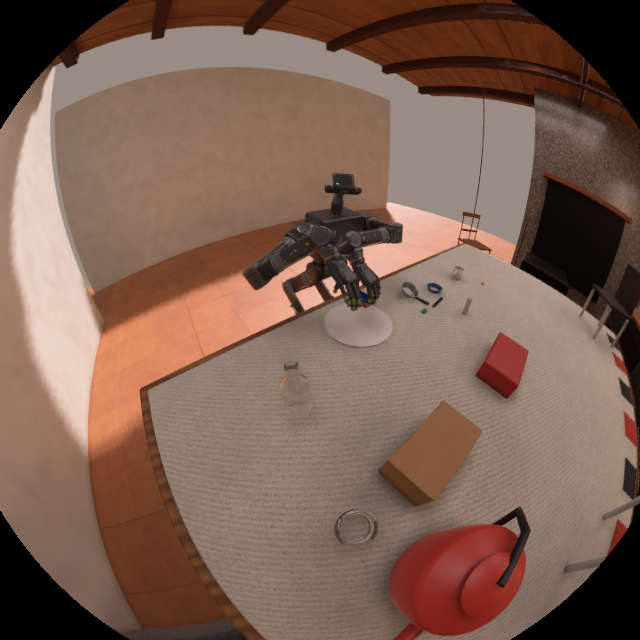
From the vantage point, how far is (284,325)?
0.90m

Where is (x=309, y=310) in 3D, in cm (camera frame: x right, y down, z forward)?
(-4.7, -4.2, 99.6)

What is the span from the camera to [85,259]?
2637 millimetres

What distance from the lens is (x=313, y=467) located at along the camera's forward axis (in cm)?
46.8

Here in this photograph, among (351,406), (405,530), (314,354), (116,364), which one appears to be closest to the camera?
(405,530)

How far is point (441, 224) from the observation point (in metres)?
5.77

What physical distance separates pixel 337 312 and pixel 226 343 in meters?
1.39

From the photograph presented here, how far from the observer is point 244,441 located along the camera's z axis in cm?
51.8

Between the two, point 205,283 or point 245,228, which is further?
point 245,228

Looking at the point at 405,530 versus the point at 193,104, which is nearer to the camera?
the point at 405,530

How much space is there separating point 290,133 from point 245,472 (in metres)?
6.06

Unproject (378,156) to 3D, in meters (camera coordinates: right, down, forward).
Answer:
(1.932, -5.400, 5.869)

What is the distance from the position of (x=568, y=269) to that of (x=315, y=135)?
6.47 metres

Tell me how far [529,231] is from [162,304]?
6440mm

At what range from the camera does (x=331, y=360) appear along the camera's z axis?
74.9cm

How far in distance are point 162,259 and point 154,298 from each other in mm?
1849

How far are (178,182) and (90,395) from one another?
4.09 m

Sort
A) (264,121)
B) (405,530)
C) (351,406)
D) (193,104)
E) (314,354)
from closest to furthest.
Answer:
(405,530)
(351,406)
(314,354)
(193,104)
(264,121)

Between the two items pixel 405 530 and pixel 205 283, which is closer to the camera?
pixel 405 530

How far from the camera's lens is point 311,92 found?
3558 mm

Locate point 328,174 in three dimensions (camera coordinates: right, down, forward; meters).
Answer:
(0.235, -4.019, 5.301)

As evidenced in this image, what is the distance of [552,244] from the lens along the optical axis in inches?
93.81

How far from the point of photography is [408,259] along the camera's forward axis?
133.79 inches
